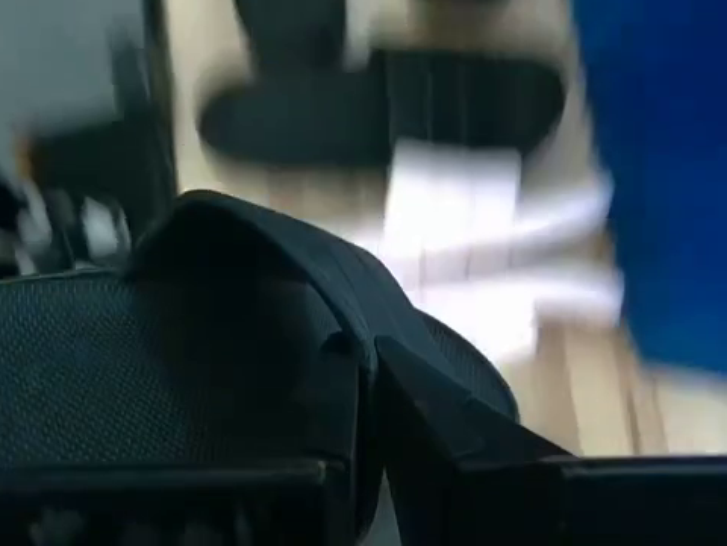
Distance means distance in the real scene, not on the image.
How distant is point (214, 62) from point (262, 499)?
1.286ft

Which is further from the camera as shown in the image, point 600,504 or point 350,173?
point 350,173

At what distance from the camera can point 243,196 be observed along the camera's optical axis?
35.9 cm

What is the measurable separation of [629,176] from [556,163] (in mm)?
55

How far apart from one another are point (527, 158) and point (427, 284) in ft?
0.41

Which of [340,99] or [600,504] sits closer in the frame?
[600,504]

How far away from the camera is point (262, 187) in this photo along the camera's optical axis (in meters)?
0.36

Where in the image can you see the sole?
(358, 285)

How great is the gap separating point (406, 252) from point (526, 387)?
159 mm

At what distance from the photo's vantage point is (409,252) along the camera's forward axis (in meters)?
0.29

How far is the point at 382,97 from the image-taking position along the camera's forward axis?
0.35 metres

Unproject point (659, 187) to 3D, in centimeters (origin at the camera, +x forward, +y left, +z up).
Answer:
(31.2, -18.1, 5.3)

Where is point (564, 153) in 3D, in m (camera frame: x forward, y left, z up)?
(0.379, -0.150, 0.089)

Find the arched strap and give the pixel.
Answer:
(255, 249)

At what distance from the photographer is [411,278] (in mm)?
293

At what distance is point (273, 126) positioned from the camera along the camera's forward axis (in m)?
0.36

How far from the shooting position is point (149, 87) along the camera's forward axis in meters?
0.36

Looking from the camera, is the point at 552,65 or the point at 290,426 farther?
the point at 552,65

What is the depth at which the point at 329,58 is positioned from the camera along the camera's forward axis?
0.36 m

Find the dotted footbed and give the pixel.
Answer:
(44,378)
